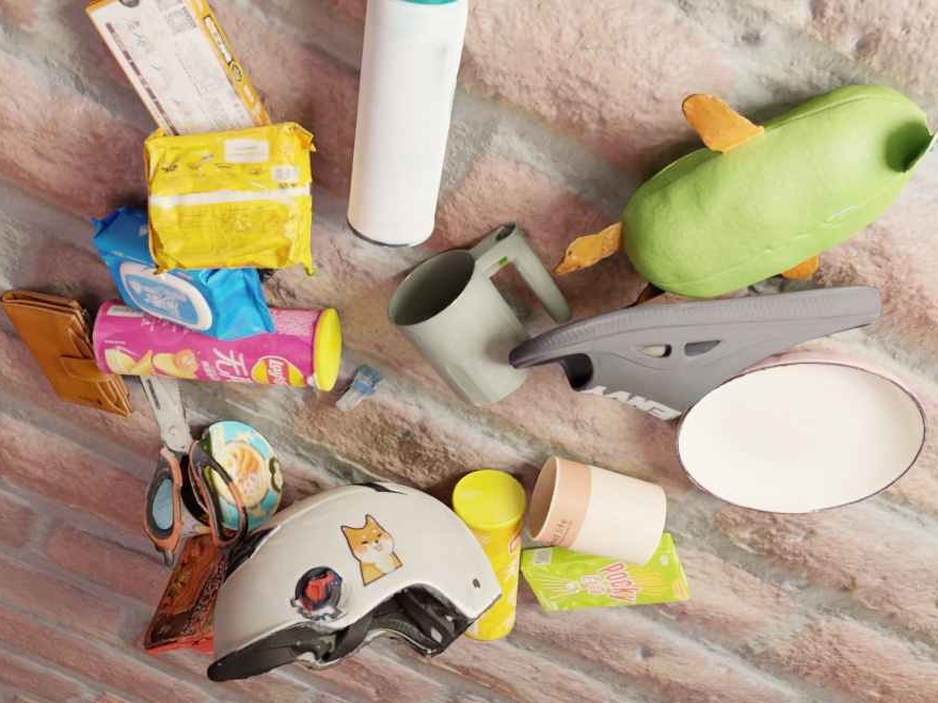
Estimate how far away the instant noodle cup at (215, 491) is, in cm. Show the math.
Opposite edges: (146, 492), (282, 491)
Physical span parallel to the image plane ≈ 14.0 cm
Span in pixels = sqrt((282 - 146)^2 + (492 - 491)^2) = 136 px
Focal length ≈ 980 px
Distance = focal length * physical span / span in pixels = 980 * 14.0 / 136 = 100.9 cm
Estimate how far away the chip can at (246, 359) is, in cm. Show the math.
Opposite edges: (93, 341), (341, 350)
Physical span parallel to the image plane ≈ 22.1 cm
Span in pixels = sqrt((341 - 93)^2 + (350 - 341)^2) = 248 px
Distance = focal length * physical span / span in pixels = 980 * 22.1 / 248 = 87.3 cm
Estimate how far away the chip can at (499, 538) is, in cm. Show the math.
Opposite edges: (488, 469), (488, 640)
Physical span parallel to the image plane ≈ 17.8 cm
Span in pixels = 640 - 469 = 171 px
Distance = focal length * physical span / span in pixels = 980 * 17.8 / 171 = 102.0 cm
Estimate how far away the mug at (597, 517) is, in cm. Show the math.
Opposite edges: (531, 495), (664, 528)
Physical span parallel to the image plane ≈ 13.1 cm
Span in pixels = sqrt((664 - 531)^2 + (528 - 495)^2) = 137 px
Distance = focal length * physical span / span in pixels = 980 * 13.1 / 137 = 93.7 cm
